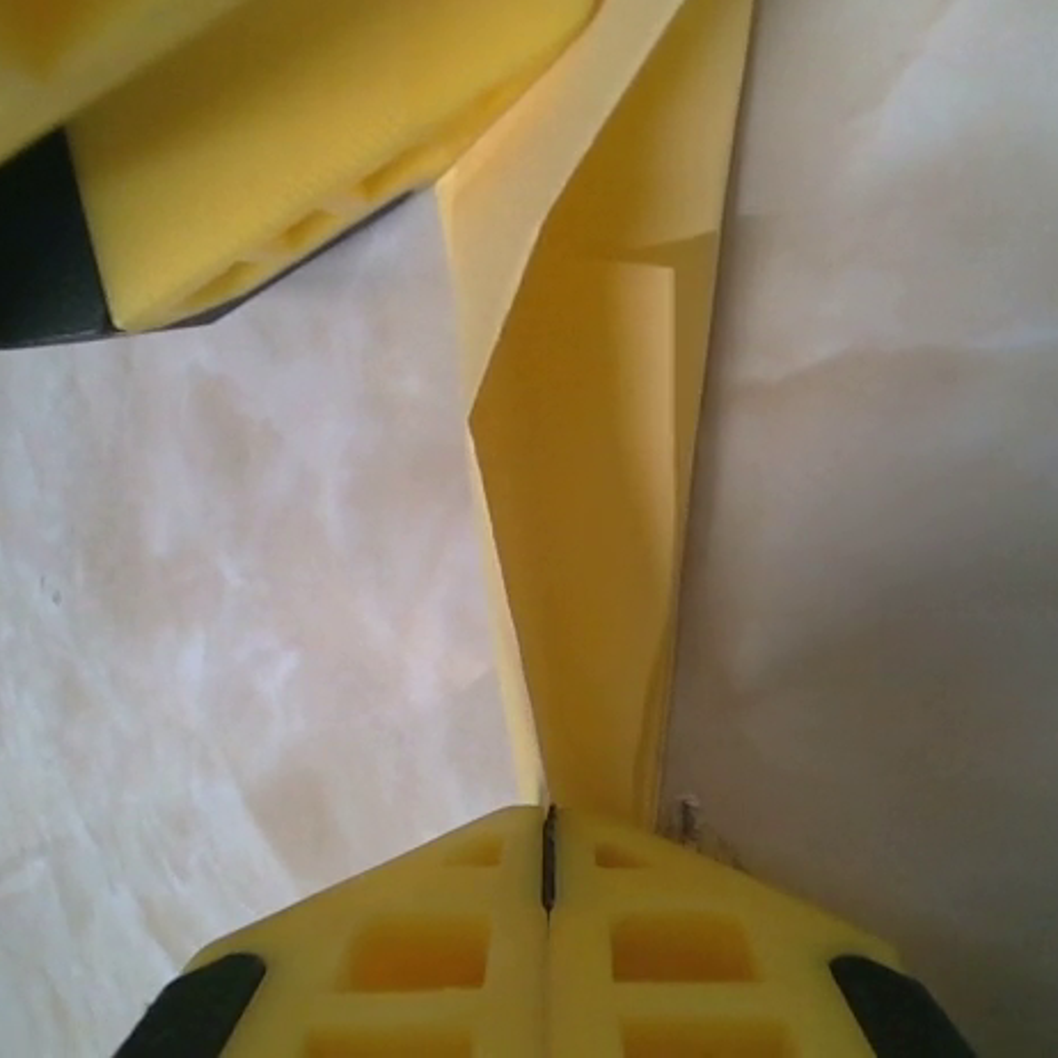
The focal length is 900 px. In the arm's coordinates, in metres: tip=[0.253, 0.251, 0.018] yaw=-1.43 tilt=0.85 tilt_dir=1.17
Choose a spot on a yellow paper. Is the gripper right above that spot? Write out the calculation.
Yellow paper: pixel (580, 211)
Spot straight below the gripper: (607, 834)
Offset right in the picture ≈ 0.001 m
Offset up in the picture ≈ 0.066 m
Picture right, in the arm's axes = (cos(yaw), sin(yaw)) = (cos(-1.43), sin(-1.43)) = (0.140, -0.990)
Picture up, in the arm's axes = (-sin(yaw), cos(yaw)) = (0.990, 0.140)
Move = offset right × picture right + offset up × picture up = 0.001 × (0.140, -0.990) + 0.066 × (0.990, 0.140) = (0.065, 0.008) m
Goal = tip + move = (0.253, 0.251) + (0.065, 0.008) = (0.318, 0.259) m
Length of the move = √(0.065² + 0.008²) = 0.065 m
Lined up (within 0.02 m)? 0.065 ≥ 0.02, so no
